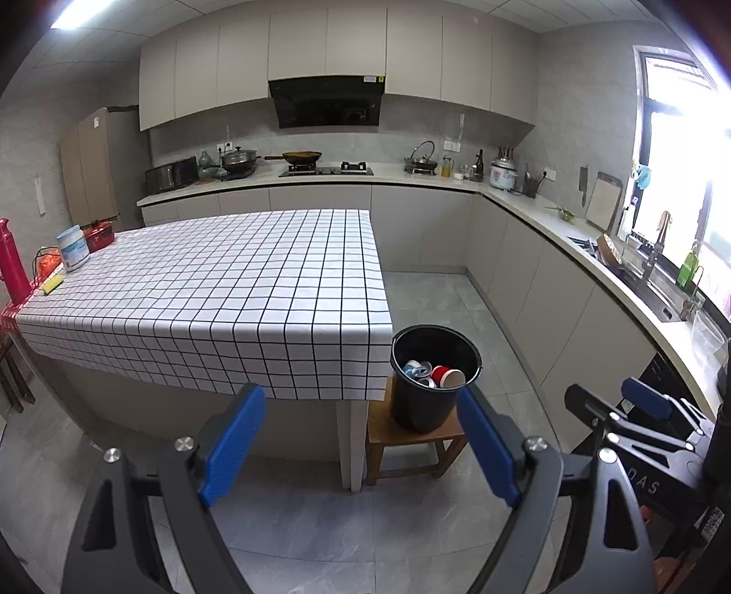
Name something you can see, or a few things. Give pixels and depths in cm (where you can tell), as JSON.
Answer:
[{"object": "black bucket", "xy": [430, 402], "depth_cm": 63.9}, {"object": "table", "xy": [219, 293], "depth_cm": 52.7}, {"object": "yellow sponge", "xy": [53, 284]}, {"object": "red paper cup", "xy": [448, 376], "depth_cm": 67.5}, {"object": "small wooden stool", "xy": [402, 439], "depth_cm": 74.9}, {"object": "white tub", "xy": [73, 247]}]

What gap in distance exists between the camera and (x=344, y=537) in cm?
81.8

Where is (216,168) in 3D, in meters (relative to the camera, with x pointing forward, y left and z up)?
(2.099, 1.298, 1.327)

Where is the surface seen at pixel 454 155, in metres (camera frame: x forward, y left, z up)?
(2.223, -0.922, 1.485)

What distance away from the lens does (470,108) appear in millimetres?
1890

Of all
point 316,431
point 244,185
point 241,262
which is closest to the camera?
point 241,262

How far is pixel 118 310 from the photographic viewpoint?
46.9 cm

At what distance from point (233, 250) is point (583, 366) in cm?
146.0

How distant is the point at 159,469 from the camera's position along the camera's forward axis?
0.209 ft

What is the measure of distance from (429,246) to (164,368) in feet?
7.00

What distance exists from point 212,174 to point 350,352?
2521 mm

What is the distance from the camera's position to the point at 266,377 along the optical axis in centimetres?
50.8

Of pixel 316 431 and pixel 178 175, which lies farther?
pixel 178 175

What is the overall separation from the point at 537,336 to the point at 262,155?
2641 mm

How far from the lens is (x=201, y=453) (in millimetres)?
76

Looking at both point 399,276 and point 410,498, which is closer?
point 410,498

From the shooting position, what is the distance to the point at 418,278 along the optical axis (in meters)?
2.32

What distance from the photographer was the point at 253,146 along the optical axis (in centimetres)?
214.4
